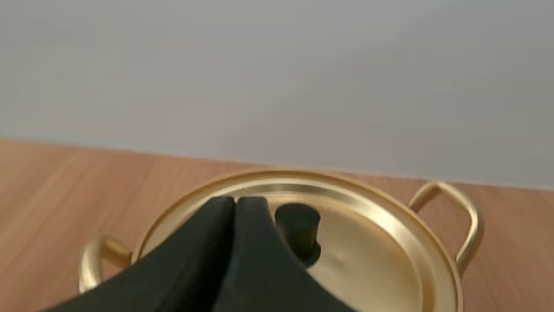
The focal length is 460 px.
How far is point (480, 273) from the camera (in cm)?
33.4
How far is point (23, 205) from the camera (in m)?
0.361
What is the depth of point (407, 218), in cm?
27.3
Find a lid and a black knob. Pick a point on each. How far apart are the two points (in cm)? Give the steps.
Lid: at (382, 262), depth ≈ 24.8 cm
Black knob: at (296, 218), depth ≈ 22.8 cm
Offset across the image ≈ 5.5 cm
Depth offset = 24.8 - 22.8 = 2.0 cm
Distance = √(offset across the image² + depth offset²) = √(5.5² + 2.0²) = 5.9 cm
